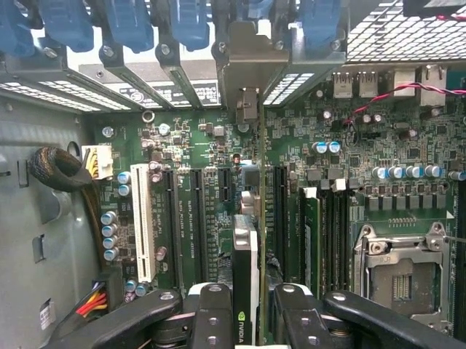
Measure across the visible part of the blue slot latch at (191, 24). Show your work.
Real size ~ 1.2 cm
Edge pixels: (171, 26), (207, 24)
Size in pixels = sqrt((207 - 171)**2 + (26 - 24)**2) = 36 px
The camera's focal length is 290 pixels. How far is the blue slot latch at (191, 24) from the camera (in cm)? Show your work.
Depth = focal length * real size / size in pixels = 290 * 1.2 / 36 = 9.7 cm
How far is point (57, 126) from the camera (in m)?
0.178
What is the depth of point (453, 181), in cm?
21.9
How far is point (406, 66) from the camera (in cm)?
18.1
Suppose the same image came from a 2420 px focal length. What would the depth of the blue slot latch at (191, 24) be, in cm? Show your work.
Depth = focal length * real size / size in pixels = 2420 * 1.2 / 36 = 80.7 cm
